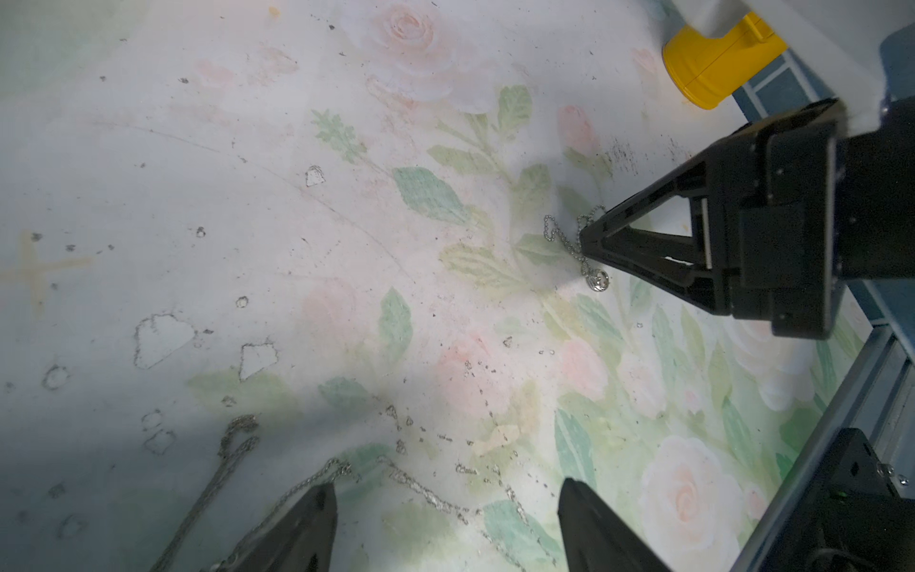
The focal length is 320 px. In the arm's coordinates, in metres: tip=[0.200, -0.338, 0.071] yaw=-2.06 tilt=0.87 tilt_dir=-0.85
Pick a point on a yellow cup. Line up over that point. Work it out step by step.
Yellow cup: at (710, 66)
Going straight down, the gripper lands at: (397, 466)
Error right in the image ≈ 0.296 m
Error up in the image ≈ 0.339 m
Image right, in the arm's axes = (cos(yaw), sin(yaw)) = (cos(-2.06), sin(-2.06)) = (-0.470, -0.883)
Image up, in the arm's axes = (-sin(yaw), cos(yaw)) = (0.883, -0.470)
Move = error right × image right + error up × image up = 0.296 × (-0.470, -0.883) + 0.339 × (0.883, -0.470) = (0.160, -0.421) m
New position = tip + move = (0.200, -0.338) + (0.160, -0.421) = (0.360, -0.759) m
Distance to move = √(0.160² + (-0.421)²) = 0.450 m
Lined up to begin with (within 0.02 m)? 0.450 ≥ 0.02, so no
